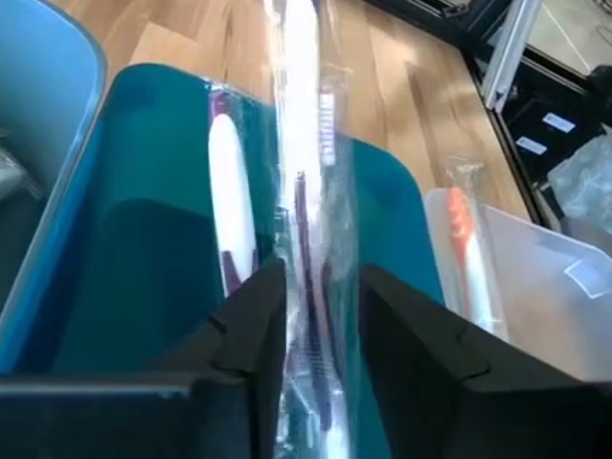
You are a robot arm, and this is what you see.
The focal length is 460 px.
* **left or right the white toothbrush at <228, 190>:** left
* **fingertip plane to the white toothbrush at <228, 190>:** 0.057 m
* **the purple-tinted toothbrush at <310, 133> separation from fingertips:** 0.037 m
